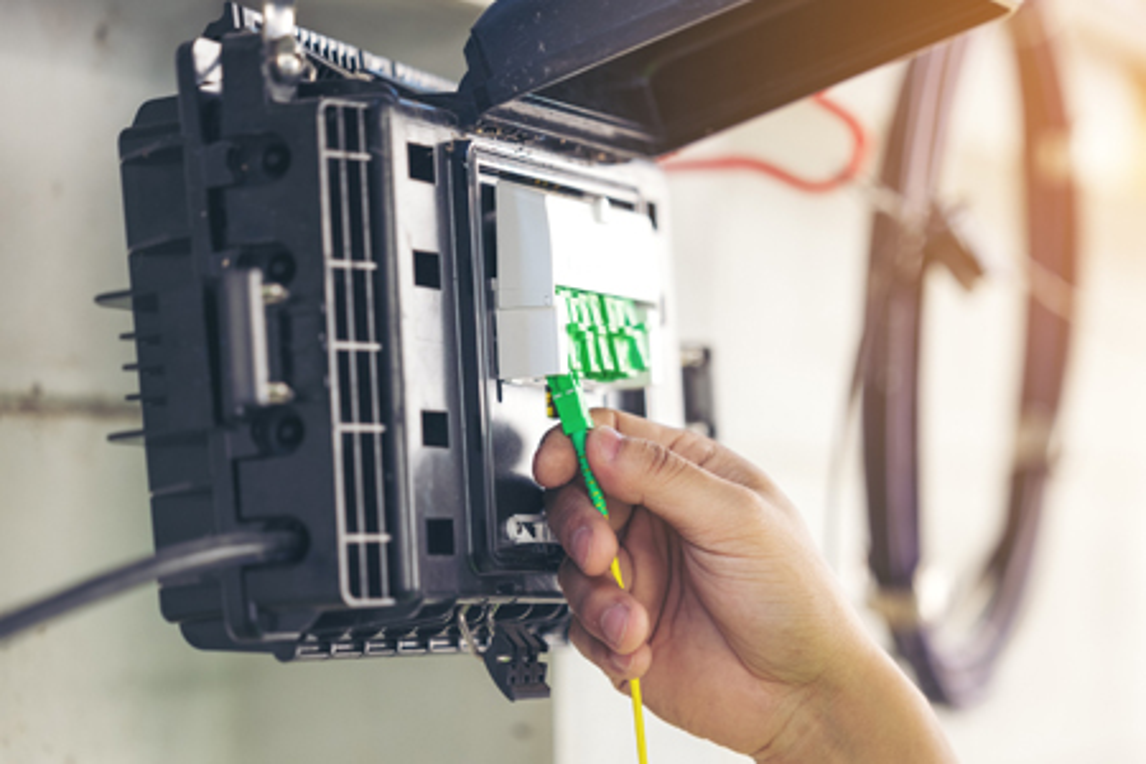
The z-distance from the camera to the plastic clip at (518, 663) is 0.612 metres.
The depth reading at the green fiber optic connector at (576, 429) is 0.612 metres.
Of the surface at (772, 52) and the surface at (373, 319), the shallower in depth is the surface at (373, 319).
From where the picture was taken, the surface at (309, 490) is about 0.539 metres away.
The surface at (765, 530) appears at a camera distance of 0.636 metres.
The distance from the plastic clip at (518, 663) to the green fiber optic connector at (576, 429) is 0.086 metres.
